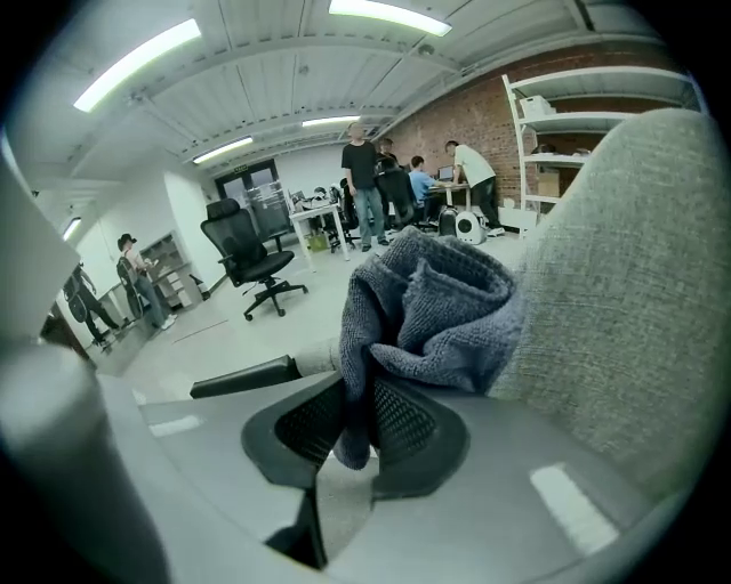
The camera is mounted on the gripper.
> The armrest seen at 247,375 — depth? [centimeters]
~12.8 cm
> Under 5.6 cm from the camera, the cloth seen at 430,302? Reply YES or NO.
NO
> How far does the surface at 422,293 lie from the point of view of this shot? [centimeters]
~8.2 cm
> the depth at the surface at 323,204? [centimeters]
~200.7 cm
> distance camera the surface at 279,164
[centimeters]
~418.3 cm
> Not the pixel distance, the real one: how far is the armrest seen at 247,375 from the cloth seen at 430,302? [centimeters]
~16.1 cm
